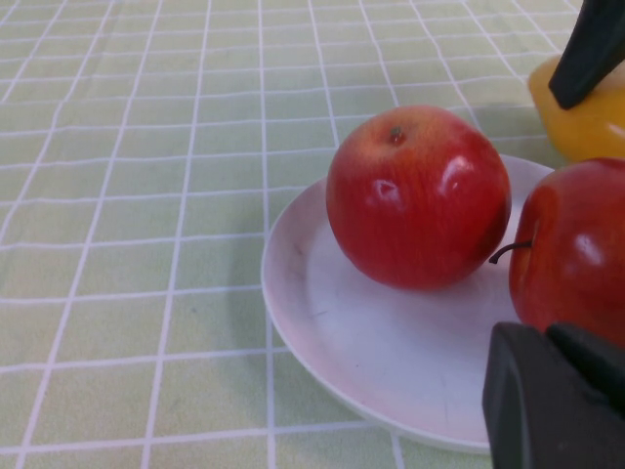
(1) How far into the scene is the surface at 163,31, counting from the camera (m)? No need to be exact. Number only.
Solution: 0.53
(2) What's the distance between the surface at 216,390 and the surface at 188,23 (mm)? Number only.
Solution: 399
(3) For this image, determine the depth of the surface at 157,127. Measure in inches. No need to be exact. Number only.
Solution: 16
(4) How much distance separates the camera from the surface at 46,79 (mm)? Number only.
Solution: 466
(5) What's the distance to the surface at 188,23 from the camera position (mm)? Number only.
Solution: 541
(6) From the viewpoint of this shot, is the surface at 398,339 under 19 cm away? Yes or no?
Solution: No
